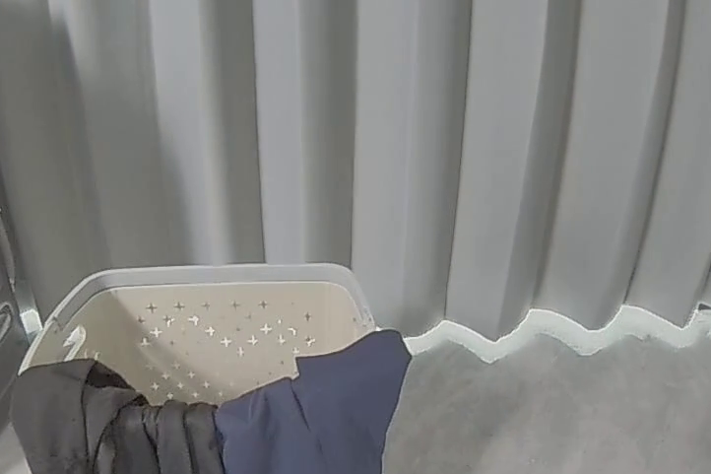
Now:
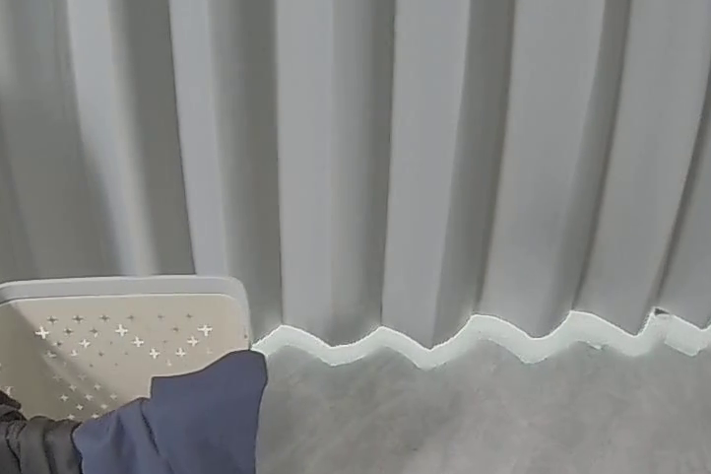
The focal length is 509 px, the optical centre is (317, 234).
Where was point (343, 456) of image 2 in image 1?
[422, 442]
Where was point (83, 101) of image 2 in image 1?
[161, 96]
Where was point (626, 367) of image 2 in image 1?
[676, 358]
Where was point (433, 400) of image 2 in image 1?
[501, 389]
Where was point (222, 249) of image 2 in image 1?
[300, 242]
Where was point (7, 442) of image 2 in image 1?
[143, 426]
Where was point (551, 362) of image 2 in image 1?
[606, 353]
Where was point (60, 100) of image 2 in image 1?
[139, 93]
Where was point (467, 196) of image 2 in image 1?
[535, 194]
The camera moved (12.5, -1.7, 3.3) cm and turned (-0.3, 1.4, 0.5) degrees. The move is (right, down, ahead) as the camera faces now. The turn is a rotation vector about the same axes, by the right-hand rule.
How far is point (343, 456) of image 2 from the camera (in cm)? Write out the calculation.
In image 1: (422, 442)
Lens distortion: too large to triangulate
Estimated depth ~ 82.5 cm
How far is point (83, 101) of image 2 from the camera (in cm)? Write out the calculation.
In image 1: (161, 96)
Lens distortion: too large to triangulate
Estimated depth ~ 93.2 cm
